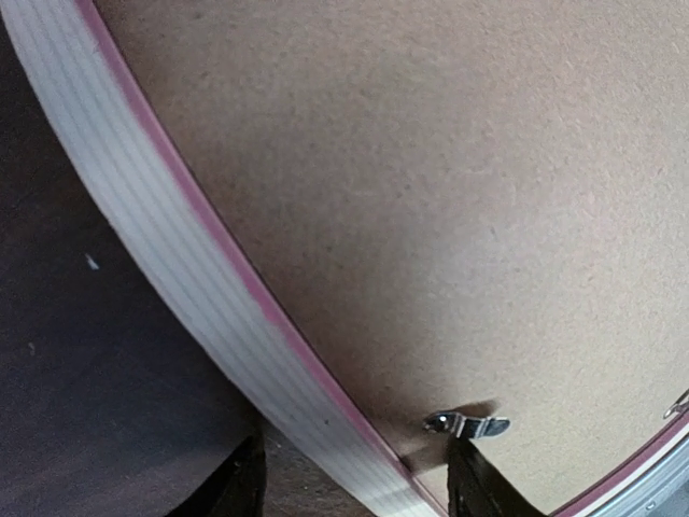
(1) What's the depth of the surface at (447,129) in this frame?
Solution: Approx. 2.4in
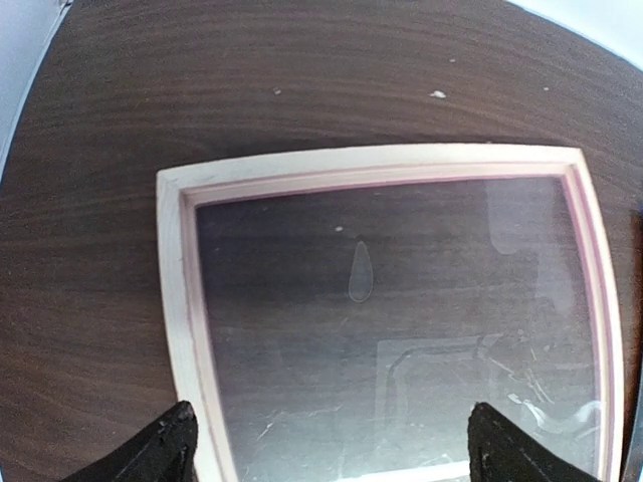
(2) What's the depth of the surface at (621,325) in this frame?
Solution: Approx. 9.0in
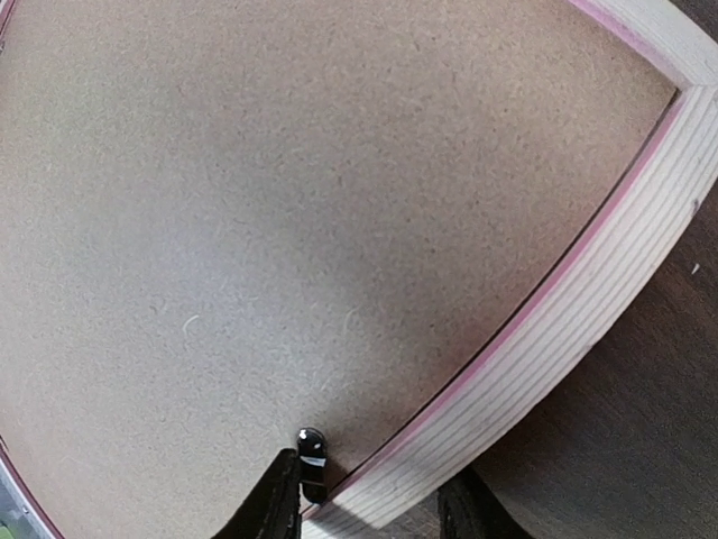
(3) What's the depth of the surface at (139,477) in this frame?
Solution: Approx. 4.9in
